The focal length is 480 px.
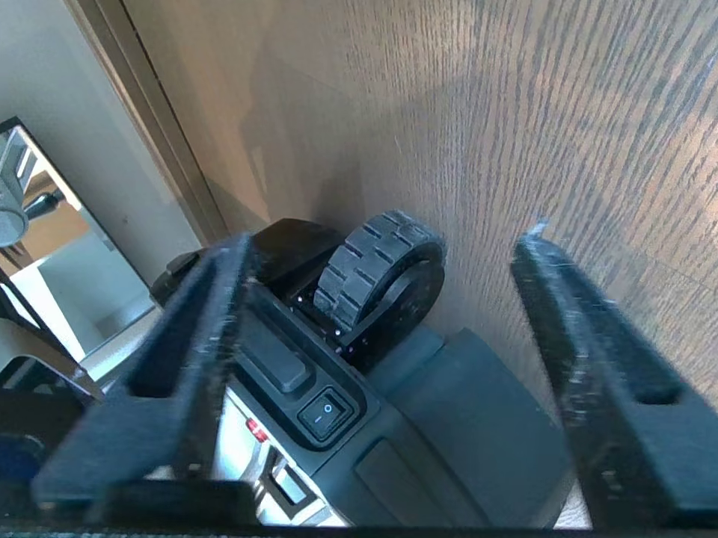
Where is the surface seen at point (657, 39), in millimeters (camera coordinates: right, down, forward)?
(141, -109, 231)

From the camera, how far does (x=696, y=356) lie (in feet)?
1.073

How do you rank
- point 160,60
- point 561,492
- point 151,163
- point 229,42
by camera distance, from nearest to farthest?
point 561,492 → point 229,42 → point 160,60 → point 151,163

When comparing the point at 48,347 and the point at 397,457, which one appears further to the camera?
the point at 48,347

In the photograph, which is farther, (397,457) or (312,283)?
(312,283)

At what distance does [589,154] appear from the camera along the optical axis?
296mm

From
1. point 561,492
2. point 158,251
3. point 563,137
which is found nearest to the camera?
point 563,137

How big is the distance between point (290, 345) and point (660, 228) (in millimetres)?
266

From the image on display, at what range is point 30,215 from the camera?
2.485 ft

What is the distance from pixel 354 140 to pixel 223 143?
0.373 metres

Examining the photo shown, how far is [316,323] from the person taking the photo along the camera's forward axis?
419mm

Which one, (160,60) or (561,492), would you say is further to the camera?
(160,60)

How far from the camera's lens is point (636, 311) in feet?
1.131

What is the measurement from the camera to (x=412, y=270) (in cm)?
43.4

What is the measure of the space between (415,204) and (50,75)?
623 millimetres

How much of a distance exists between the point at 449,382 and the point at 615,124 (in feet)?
0.848

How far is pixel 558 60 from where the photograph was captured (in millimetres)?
274

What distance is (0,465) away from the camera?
0.298 metres

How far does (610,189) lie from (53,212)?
825 millimetres

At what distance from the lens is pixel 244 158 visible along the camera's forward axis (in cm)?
75.5

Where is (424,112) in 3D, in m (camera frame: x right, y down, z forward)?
(0.051, -0.124, 0.384)

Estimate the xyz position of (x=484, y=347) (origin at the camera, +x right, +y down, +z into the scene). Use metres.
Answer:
(0.120, 0.076, 0.466)

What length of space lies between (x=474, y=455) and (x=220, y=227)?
856 mm
